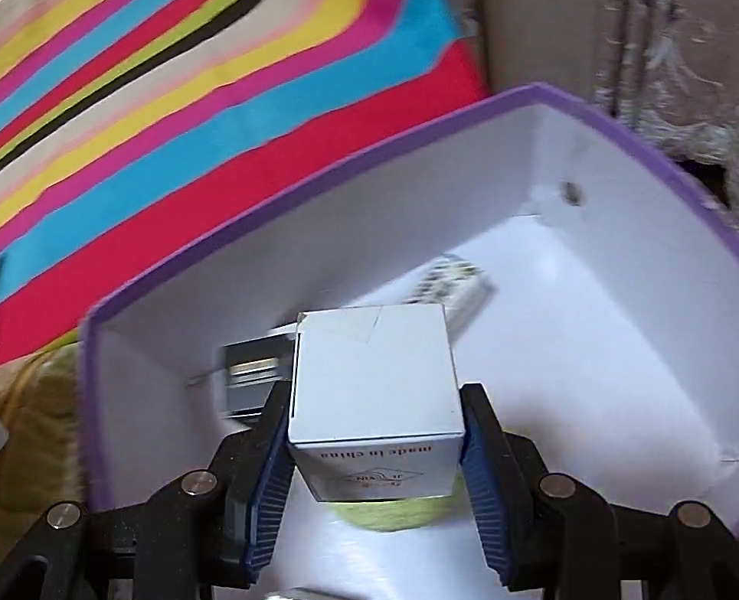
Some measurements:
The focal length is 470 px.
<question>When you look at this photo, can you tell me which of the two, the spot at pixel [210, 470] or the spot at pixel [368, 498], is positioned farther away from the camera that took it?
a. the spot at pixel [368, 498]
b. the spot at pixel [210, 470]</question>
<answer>a. the spot at pixel [368, 498]</answer>
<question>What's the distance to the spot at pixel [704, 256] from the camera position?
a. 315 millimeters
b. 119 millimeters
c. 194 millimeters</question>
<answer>c. 194 millimeters</answer>
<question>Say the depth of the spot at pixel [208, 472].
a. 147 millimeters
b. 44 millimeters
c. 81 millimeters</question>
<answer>c. 81 millimeters</answer>
